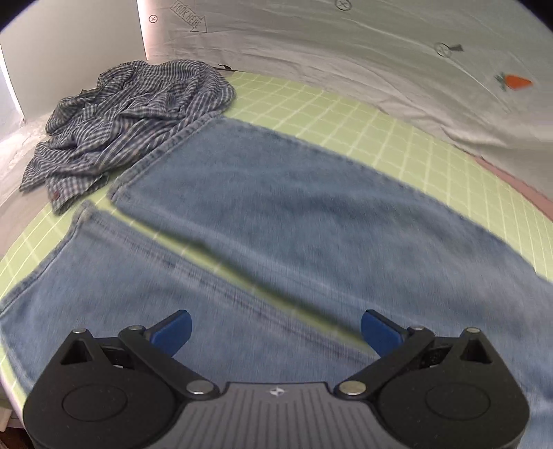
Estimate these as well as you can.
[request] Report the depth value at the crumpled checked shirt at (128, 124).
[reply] 279mm
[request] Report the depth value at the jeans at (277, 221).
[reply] 242mm
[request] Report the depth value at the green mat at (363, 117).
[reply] 385mm
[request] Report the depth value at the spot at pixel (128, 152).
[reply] 276mm
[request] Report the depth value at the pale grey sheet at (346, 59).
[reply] 384mm
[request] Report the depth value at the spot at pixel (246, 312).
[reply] 192mm
